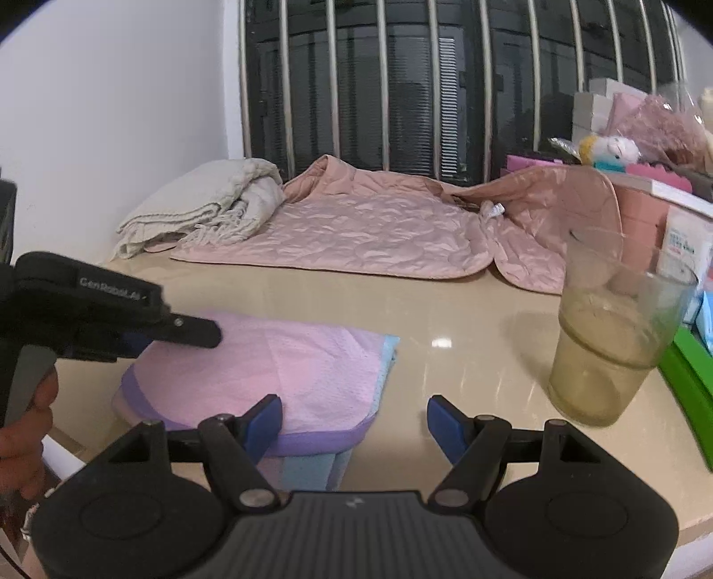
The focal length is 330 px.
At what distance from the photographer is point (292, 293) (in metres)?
0.35

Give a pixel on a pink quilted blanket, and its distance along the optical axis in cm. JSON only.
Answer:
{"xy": [357, 227], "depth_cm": 53.9}

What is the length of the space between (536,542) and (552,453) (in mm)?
32

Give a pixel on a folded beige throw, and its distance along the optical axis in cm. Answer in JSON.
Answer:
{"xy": [210, 205], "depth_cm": 50.1}

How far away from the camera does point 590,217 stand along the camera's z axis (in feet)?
1.10

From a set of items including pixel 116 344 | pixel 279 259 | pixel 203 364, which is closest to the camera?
pixel 116 344

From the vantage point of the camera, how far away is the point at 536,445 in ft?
0.28

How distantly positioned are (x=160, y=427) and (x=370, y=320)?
22.9 cm

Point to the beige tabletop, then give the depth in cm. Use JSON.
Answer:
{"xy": [446, 312], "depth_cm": 30.4}

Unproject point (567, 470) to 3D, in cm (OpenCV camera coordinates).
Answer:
(4.6, 3.2, 5.7)

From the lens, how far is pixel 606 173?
0.30 m

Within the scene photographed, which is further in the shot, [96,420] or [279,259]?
[279,259]

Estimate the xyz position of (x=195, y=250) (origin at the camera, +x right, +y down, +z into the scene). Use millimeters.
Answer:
(-262, -121, 484)

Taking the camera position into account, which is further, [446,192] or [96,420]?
[446,192]

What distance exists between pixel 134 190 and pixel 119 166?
76 millimetres

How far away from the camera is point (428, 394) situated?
0.21 m

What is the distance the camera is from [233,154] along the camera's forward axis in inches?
37.56

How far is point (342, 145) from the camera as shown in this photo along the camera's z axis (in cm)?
81.8

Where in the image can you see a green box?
(686, 379)

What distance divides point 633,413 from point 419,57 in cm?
90.7

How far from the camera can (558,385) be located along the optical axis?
0.612 ft

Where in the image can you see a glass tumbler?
(611, 339)

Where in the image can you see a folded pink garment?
[276, 374]
